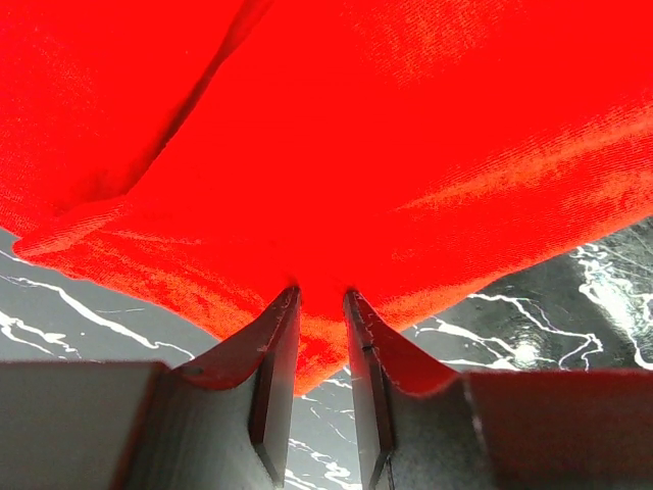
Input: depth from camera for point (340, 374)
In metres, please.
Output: Depth: 0.189 metres.
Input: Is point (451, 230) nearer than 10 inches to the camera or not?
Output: Yes
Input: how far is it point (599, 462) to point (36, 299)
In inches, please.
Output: I get 8.3 inches.
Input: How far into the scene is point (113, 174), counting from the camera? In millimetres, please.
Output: I'd say 121 millimetres.
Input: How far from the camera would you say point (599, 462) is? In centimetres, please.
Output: I'd estimate 2.9 centimetres.
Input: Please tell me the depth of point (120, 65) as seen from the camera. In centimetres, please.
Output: 10.0 centimetres, roughly.
